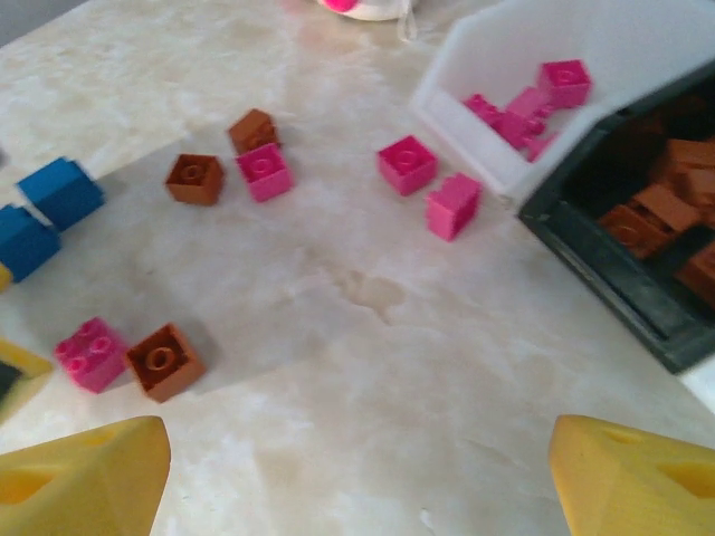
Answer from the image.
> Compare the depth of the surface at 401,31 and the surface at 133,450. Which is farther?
The surface at 401,31 is the farther one.
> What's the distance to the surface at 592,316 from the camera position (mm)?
I'd estimate 261 millimeters.
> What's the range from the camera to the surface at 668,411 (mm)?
The surface at 668,411 sits about 230 millimeters away.
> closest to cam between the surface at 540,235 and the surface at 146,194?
Closer: the surface at 540,235
